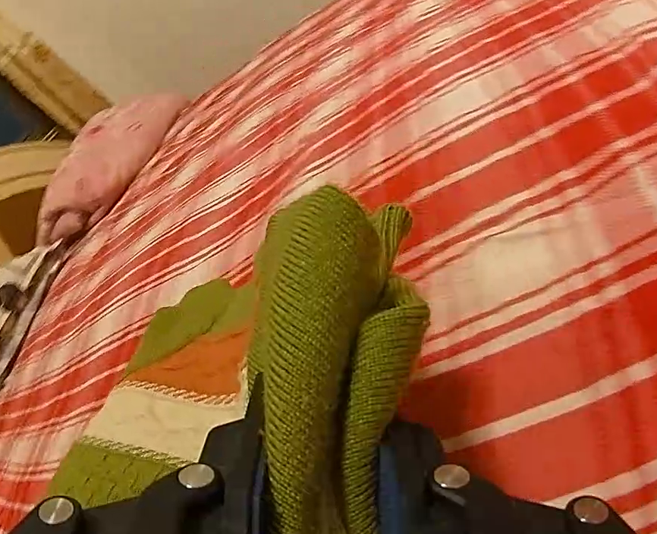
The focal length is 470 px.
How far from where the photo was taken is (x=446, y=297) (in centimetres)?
21.3

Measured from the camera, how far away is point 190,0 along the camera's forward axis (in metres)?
1.618

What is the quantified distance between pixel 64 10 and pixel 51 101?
0.428 m

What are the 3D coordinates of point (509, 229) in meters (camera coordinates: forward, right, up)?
(0.214, 0.088, 0.018)

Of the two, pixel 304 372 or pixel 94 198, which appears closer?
pixel 304 372

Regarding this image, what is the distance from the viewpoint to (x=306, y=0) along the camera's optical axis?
1.658 meters

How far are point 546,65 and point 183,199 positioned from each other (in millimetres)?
500

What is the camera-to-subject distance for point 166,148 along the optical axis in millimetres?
1042

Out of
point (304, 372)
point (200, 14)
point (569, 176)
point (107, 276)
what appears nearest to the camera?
point (304, 372)

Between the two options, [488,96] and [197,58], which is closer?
[488,96]

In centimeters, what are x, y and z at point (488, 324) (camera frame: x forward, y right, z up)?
(18.8, 6.8, -2.4)

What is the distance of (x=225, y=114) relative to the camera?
2.651 feet

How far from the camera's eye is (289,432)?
0.293ft

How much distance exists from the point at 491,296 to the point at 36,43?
216.3cm

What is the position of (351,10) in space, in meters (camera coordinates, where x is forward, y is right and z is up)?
(0.745, 0.043, 0.458)

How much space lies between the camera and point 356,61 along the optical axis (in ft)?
1.708

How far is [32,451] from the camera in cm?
45.7

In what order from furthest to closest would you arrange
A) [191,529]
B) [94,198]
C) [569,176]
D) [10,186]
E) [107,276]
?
[10,186], [94,198], [107,276], [569,176], [191,529]

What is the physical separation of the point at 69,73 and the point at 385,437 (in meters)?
2.144

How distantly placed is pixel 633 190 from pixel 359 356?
0.160 m

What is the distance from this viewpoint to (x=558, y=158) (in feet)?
0.718

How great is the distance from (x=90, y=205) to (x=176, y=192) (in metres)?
0.570

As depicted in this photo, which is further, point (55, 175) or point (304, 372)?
point (55, 175)
